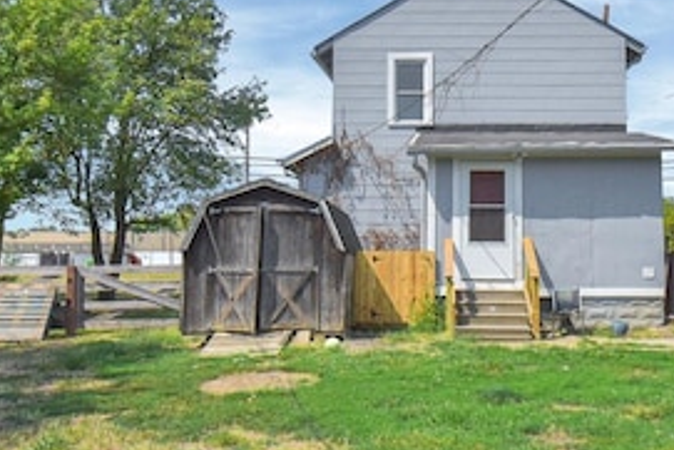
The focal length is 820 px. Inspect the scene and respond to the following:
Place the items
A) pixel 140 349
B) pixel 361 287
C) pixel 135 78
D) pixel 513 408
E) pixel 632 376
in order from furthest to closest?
pixel 135 78 > pixel 361 287 > pixel 140 349 > pixel 632 376 > pixel 513 408

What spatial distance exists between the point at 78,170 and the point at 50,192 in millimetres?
1109

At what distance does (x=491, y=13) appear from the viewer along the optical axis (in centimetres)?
1609

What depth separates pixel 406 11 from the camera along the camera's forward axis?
1641cm

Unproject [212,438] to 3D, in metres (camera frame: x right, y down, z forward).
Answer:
(-0.91, 1.61, 6.35)

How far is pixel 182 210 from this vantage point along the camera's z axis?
101ft

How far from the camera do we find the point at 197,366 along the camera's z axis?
34.4 ft

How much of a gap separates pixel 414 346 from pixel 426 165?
401cm

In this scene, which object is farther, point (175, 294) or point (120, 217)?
point (120, 217)

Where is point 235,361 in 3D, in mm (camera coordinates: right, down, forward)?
(-1276, 1761, 10846)

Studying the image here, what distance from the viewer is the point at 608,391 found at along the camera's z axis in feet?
24.6

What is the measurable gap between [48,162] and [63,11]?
5941mm

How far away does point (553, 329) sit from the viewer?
13090 mm

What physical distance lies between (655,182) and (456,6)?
5.40 metres

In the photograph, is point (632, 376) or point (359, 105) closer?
point (632, 376)

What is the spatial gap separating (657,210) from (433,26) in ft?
18.9

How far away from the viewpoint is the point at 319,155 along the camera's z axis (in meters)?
17.1

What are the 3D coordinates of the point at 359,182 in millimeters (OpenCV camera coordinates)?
(489, -853, 16537)

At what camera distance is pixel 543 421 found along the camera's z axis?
20.8 feet

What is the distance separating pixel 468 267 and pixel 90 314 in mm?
6761

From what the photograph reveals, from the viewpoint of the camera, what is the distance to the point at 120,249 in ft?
103

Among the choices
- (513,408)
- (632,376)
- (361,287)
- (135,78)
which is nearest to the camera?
(513,408)

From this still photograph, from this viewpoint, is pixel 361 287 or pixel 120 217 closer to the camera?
pixel 361 287
